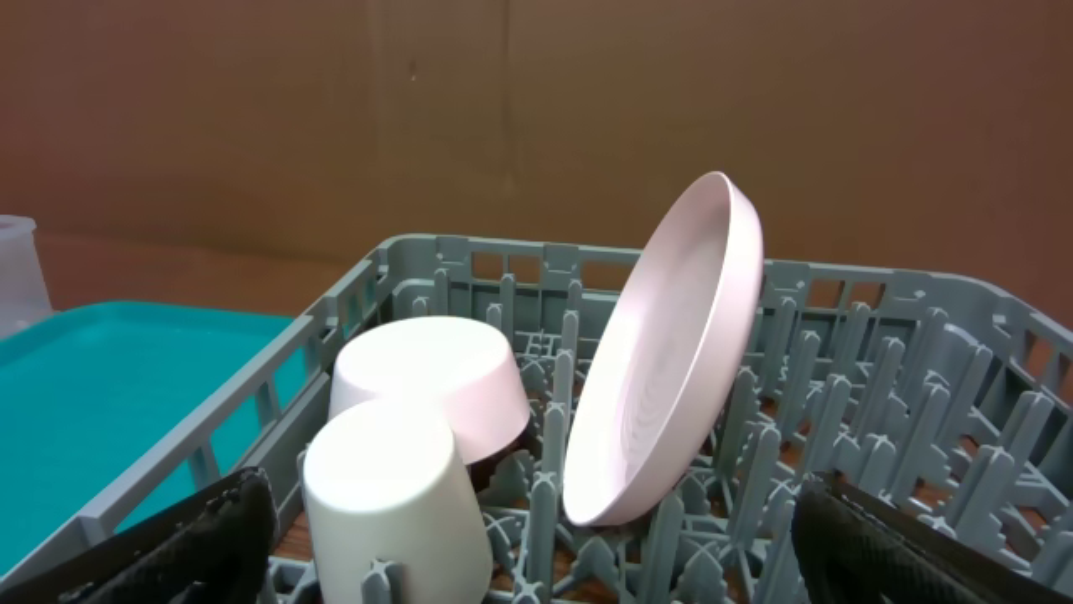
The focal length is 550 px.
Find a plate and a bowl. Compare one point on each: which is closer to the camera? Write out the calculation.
Plate: pixel (661, 351), depth ≈ 32.3 cm
Bowl: pixel (435, 386), depth ≈ 27.9 cm
Compare the depths: 27.9 < 32.3
Answer: bowl
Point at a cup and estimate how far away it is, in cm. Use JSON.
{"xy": [394, 502], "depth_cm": 19.1}
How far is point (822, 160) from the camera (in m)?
0.523
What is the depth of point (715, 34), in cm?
49.7
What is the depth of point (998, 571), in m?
0.061
